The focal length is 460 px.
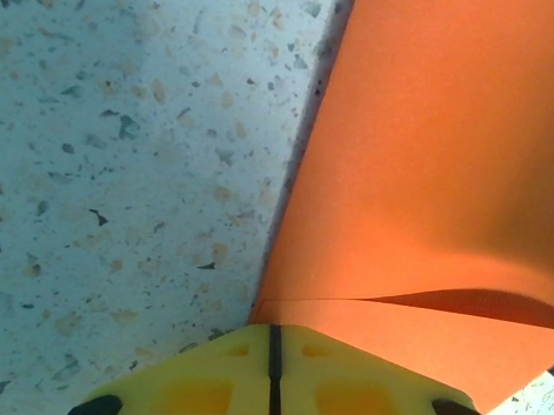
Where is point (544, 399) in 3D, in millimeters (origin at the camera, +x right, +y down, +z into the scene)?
(89, 64, 156)

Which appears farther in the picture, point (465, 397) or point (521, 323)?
point (521, 323)

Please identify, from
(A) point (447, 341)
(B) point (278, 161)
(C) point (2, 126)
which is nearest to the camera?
(C) point (2, 126)

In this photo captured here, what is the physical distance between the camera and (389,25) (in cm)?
8.4

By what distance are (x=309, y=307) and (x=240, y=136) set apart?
0.132 feet

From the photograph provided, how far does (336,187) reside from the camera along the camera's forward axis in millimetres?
90

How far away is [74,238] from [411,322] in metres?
0.079

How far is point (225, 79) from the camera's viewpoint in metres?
0.074

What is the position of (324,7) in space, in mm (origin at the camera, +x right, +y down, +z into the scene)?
(8, -35, 78)

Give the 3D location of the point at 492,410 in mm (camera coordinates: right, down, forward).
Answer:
(61, 58, 133)

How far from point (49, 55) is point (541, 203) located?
0.390ft

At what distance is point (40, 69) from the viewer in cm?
6.2

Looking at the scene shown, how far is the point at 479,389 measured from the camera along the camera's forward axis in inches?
5.08

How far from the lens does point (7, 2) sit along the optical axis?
0.058 m

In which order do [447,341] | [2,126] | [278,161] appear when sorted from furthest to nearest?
1. [447,341]
2. [278,161]
3. [2,126]

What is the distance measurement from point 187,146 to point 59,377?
4.6 centimetres

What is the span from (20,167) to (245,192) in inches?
1.43

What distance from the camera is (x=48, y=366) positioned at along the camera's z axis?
0.255 ft

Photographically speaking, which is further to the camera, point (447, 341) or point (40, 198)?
point (447, 341)

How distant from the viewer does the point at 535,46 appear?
0.102 metres

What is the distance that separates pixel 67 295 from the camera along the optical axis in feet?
0.246

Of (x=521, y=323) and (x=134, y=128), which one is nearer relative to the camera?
(x=134, y=128)
